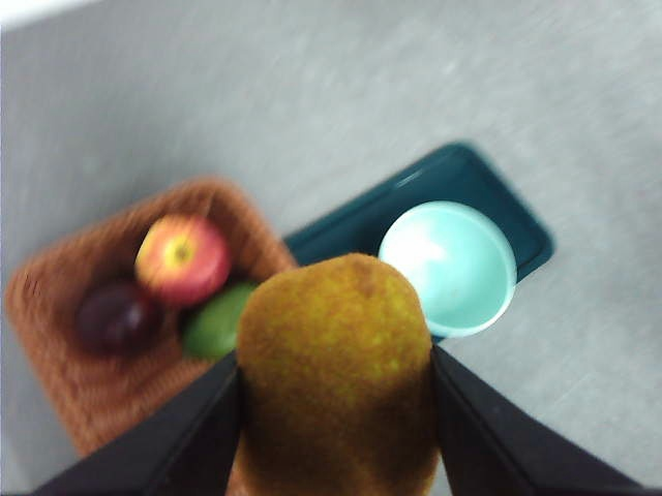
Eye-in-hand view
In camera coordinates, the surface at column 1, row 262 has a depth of 16.2 in.
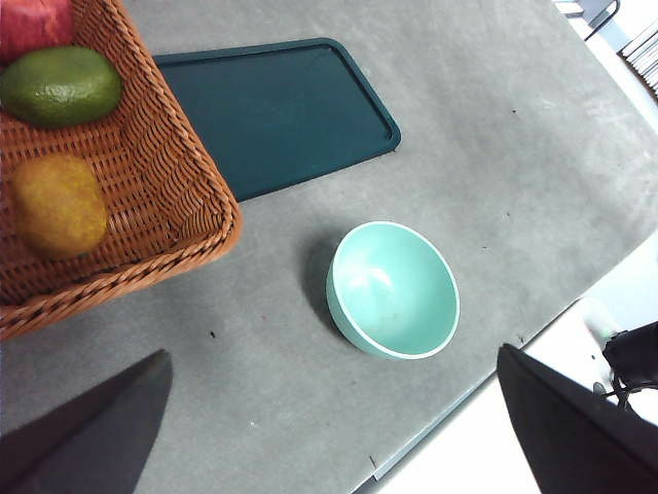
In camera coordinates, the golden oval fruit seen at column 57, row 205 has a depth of 11.4 in.
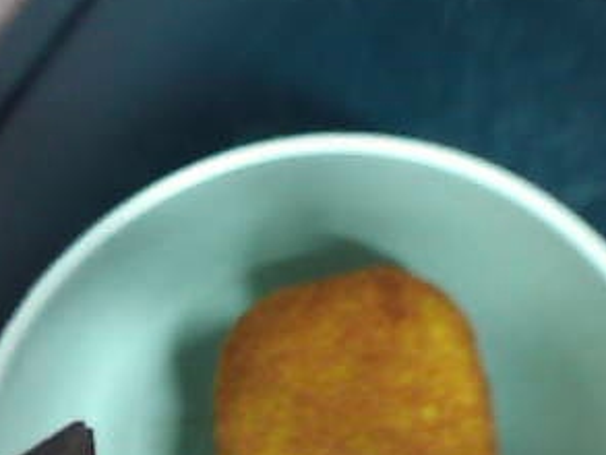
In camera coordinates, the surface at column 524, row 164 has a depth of 8.7 in.
